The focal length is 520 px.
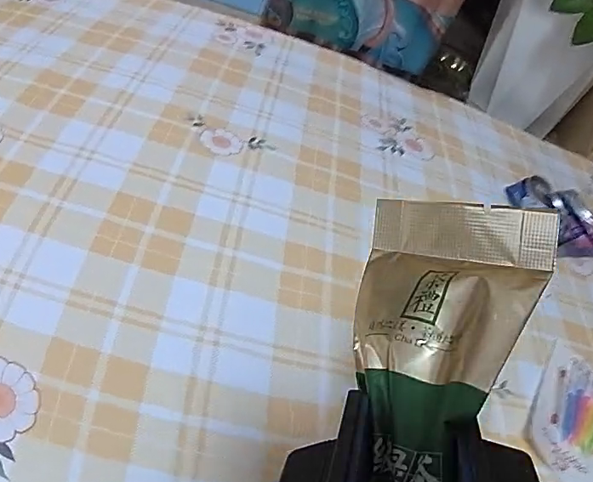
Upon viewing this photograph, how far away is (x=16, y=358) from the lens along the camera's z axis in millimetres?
208

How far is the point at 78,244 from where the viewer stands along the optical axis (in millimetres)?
262

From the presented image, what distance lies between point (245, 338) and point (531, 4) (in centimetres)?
49.5

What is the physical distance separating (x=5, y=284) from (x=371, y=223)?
232 mm

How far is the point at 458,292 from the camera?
0.369 feet

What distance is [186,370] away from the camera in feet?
0.770

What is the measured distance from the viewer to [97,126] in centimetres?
33.1

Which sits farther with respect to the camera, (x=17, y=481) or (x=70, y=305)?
(x=70, y=305)

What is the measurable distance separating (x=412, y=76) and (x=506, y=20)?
14.2 cm

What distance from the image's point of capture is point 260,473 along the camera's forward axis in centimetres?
21.0

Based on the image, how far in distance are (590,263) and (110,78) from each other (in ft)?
1.431

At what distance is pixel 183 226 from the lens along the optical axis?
295 millimetres

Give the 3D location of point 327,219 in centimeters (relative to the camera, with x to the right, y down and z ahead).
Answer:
(2.0, -1.4, 34.0)

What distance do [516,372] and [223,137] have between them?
9.97 inches

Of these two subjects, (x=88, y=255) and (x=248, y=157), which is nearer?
(x=88, y=255)

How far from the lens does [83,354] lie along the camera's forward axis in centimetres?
22.2

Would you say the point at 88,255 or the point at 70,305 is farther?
the point at 88,255

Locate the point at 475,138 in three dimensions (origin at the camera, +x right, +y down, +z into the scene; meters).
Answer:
(0.179, -0.107, 0.505)

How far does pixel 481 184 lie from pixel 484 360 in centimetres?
36.6

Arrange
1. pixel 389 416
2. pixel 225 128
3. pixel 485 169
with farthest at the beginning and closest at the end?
1. pixel 485 169
2. pixel 225 128
3. pixel 389 416

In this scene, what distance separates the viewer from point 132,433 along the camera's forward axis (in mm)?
204

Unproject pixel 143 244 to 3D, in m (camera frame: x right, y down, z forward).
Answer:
(-0.084, 0.001, 0.278)

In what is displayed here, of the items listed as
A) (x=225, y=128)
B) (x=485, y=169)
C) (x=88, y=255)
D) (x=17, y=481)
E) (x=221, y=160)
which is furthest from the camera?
(x=485, y=169)
